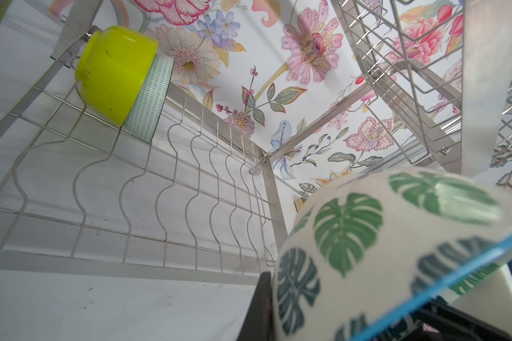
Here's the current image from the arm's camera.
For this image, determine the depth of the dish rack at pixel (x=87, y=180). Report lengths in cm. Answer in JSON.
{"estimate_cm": 23.6}

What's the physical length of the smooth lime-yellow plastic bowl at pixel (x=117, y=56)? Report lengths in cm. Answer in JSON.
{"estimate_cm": 8.9}

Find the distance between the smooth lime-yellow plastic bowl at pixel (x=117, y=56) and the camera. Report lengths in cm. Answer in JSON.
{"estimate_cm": 20.8}

